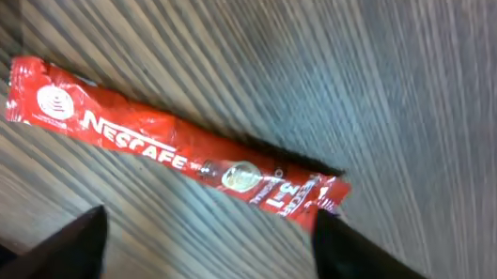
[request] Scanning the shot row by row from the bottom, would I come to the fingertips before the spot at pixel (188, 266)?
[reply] no
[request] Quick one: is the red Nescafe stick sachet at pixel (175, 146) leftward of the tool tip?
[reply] yes
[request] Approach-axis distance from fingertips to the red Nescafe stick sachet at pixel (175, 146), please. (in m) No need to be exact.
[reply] approx. 0.04 meters
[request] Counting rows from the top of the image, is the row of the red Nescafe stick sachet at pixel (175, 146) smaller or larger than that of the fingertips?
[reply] smaller
